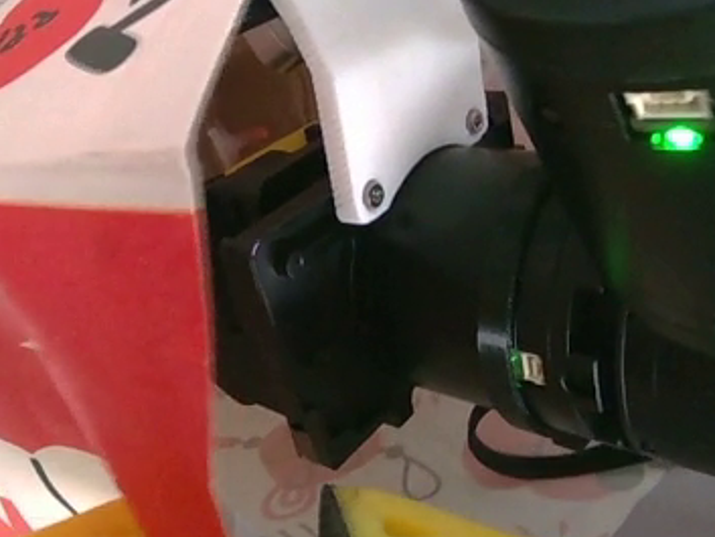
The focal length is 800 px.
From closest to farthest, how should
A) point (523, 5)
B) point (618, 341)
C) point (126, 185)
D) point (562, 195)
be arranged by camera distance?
point (126, 185), point (523, 5), point (562, 195), point (618, 341)

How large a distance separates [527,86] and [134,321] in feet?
0.164

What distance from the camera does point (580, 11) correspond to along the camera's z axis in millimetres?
73

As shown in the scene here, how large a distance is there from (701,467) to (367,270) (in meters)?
0.071

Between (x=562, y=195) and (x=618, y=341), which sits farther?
(x=618, y=341)

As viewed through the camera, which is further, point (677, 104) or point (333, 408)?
point (333, 408)

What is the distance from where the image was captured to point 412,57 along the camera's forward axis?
170mm

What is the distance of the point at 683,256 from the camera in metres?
0.094

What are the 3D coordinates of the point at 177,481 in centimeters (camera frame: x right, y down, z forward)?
(-1.4, 1.7, 6.1)

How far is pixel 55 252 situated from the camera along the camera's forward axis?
63 mm

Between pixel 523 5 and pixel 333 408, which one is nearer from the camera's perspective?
pixel 523 5

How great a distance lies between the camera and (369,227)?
0.172m

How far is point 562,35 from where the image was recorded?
2.95 inches

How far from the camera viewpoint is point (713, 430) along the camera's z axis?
0.136m

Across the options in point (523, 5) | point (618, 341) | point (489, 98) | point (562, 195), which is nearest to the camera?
point (523, 5)

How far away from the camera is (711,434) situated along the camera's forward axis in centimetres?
13.6

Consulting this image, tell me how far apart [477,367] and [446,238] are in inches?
1.02

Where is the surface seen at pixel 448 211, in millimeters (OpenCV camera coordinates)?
(18, -12, 162)

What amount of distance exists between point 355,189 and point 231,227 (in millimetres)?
31

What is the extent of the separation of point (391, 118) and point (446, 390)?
5.8 cm

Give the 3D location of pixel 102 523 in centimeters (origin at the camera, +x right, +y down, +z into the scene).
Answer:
(-2.5, 2.5, 7.7)

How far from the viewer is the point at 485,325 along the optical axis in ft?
0.503
